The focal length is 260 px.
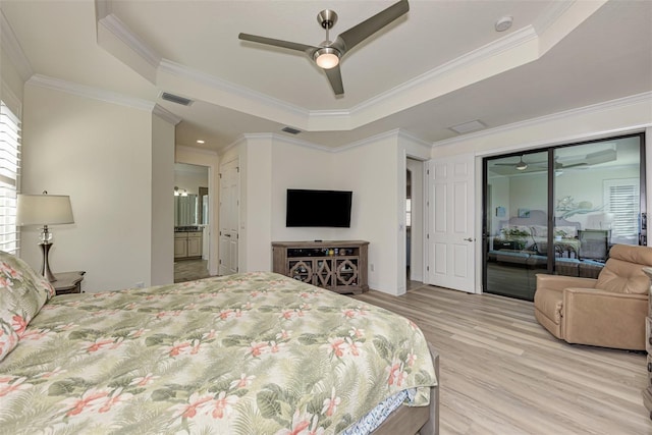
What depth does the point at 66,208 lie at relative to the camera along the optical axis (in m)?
2.25

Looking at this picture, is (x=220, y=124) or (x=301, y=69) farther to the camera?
(x=220, y=124)

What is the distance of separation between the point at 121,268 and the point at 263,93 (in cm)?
274

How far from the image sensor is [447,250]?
4.57 meters

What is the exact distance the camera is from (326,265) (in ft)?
13.9

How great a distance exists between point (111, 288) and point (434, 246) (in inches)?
187

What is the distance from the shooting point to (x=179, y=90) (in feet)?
9.69

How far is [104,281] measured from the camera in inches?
116

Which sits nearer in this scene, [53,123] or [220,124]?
[53,123]

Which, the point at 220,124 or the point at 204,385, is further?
the point at 220,124

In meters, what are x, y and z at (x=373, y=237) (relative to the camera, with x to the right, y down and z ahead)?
(0.82, 0.35, 4.55)

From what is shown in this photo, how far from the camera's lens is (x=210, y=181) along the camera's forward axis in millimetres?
5609

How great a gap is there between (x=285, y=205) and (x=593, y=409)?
13.3ft

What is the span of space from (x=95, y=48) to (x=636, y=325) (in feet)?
17.1

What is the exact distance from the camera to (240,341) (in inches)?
43.2

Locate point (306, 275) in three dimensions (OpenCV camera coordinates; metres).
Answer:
(-0.32, 0.92, 4.21)

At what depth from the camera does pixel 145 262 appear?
3.20 metres

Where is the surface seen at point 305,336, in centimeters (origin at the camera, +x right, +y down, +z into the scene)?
(-9, 52, 115)

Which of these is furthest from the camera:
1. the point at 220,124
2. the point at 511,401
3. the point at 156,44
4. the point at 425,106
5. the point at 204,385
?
the point at 220,124

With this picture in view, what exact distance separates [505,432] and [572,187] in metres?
3.49

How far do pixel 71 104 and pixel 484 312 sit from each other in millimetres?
5362

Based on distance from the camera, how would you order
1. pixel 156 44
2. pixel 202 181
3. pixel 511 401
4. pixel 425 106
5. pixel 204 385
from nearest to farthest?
1. pixel 204 385
2. pixel 511 401
3. pixel 156 44
4. pixel 425 106
5. pixel 202 181

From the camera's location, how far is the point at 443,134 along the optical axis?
14.4 ft
